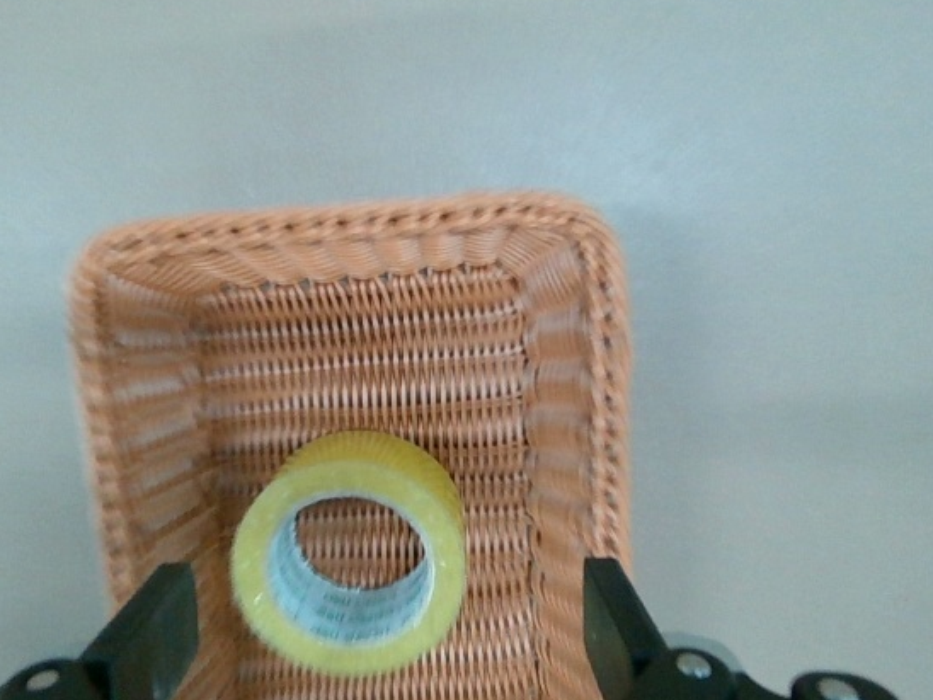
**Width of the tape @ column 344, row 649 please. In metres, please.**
Maybe 0.111 m.

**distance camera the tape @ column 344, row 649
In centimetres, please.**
32.1 cm or so.

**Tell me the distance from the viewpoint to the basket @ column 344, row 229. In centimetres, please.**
That's 28.2 cm.

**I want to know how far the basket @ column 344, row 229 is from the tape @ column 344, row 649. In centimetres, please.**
About 20.4 cm.

